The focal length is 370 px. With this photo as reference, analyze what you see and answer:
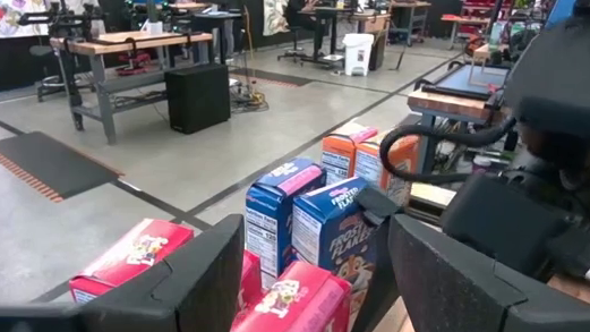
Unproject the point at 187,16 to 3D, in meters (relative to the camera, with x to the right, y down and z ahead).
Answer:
(-1.209, -1.679, 4.093)

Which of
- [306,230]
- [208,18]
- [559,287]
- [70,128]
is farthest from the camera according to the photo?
[208,18]

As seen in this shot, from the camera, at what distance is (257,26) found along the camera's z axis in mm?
5873

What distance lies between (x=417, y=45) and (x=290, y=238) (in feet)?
25.072

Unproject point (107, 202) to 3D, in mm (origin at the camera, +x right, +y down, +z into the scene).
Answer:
(-1251, 241, 2407)

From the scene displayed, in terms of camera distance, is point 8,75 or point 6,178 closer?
point 6,178

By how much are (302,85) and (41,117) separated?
3.236 m

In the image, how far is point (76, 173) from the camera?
275.0 cm

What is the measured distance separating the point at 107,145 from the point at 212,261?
361.9 cm

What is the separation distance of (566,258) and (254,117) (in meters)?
3.972

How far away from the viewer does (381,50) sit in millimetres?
6285

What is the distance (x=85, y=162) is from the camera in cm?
294.0

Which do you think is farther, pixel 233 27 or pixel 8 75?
pixel 233 27

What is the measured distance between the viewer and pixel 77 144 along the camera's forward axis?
327.2cm

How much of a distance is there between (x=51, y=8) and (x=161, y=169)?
1.970 m

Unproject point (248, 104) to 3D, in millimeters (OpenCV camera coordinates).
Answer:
(-556, -730, 4384)

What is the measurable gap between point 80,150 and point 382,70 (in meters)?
4.743

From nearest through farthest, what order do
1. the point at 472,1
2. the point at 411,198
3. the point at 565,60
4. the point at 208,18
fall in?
1. the point at 565,60
2. the point at 411,198
3. the point at 208,18
4. the point at 472,1

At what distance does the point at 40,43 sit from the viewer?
4453mm

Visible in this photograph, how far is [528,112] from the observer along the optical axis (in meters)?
0.179

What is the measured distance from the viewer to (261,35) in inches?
240.93

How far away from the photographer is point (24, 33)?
161.36 inches

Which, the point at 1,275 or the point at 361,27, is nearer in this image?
the point at 1,275
